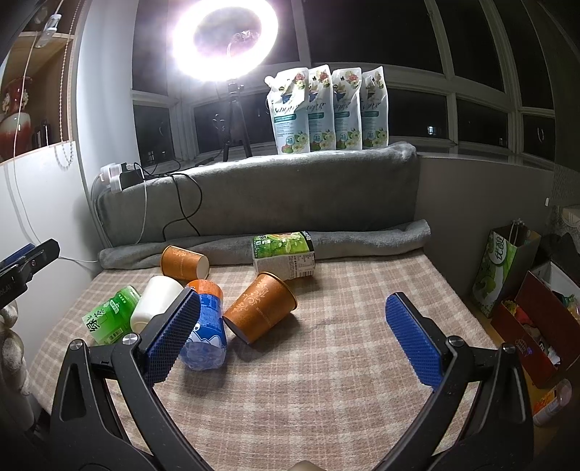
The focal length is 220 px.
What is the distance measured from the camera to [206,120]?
3.664 ft

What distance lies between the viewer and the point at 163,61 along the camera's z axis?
2.761 ft

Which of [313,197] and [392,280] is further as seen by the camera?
[313,197]

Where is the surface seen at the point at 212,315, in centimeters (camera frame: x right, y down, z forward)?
(-10.0, 10.9, 25.4)

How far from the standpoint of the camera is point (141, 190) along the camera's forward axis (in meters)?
0.448

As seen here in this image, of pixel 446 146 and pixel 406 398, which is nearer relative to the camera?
pixel 406 398

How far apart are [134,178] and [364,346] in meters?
0.609

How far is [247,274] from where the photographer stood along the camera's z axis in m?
0.424

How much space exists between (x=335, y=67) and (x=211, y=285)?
1187mm

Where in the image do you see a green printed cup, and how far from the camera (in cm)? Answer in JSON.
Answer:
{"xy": [285, 250], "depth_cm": 35.4}

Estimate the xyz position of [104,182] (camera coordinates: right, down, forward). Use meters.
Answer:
(-0.493, -0.122, 0.425)

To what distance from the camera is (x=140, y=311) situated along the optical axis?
239 millimetres

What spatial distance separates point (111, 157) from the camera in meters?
0.556

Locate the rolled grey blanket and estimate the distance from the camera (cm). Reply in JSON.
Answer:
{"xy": [363, 239], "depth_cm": 41.0}

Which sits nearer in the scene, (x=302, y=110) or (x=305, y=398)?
(x=305, y=398)

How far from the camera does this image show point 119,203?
462 mm

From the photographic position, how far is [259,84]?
0.993 metres

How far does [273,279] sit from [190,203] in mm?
284

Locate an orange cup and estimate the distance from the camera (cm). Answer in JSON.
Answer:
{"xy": [261, 311], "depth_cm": 26.3}

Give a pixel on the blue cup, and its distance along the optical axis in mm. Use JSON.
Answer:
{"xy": [205, 333], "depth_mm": 218}

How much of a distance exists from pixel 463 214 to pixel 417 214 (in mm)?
149
